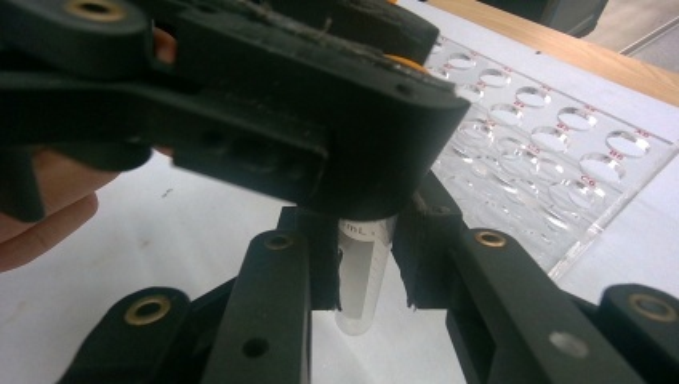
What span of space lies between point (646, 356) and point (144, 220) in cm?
24.2

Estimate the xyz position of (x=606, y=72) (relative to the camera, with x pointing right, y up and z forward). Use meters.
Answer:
(0.276, 0.123, 0.356)

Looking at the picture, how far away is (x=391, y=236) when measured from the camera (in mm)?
107

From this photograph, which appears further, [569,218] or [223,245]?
[223,245]

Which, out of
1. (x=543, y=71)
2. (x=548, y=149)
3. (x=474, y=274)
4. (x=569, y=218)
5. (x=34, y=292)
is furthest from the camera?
(x=543, y=71)

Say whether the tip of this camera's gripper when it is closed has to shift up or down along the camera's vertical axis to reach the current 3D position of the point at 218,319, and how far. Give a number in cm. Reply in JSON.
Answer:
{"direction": "down", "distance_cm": 2.2}

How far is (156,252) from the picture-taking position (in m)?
0.208

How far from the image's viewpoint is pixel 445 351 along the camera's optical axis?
16.8cm

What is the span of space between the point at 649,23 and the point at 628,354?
258.6 centimetres

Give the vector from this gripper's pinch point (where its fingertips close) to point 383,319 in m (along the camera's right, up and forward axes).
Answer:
(0.014, -0.059, 0.066)

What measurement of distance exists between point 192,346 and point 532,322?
6.4 cm

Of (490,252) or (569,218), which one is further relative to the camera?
(569,218)

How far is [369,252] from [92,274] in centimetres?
17.9

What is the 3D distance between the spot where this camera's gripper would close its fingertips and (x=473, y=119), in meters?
0.094

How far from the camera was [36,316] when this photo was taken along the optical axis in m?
0.183

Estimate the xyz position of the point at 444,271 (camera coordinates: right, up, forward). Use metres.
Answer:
(0.028, -0.021, 0.093)

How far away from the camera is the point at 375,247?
10.6 centimetres

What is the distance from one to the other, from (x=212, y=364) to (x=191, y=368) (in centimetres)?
1.8

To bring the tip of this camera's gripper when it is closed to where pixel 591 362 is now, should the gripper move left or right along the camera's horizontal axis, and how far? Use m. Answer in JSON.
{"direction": "right", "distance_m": 0.029}

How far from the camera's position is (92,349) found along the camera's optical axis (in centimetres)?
5.8

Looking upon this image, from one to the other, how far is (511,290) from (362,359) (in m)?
0.119

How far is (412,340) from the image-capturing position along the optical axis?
17.1cm

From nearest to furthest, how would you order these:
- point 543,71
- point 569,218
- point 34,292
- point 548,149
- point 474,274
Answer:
point 474,274 < point 569,218 < point 548,149 < point 34,292 < point 543,71

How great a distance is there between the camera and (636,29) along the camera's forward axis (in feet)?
5.960

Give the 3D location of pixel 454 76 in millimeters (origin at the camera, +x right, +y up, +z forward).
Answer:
(65, 66, 197)

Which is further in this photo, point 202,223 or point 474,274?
point 202,223

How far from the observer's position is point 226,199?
0.765 ft
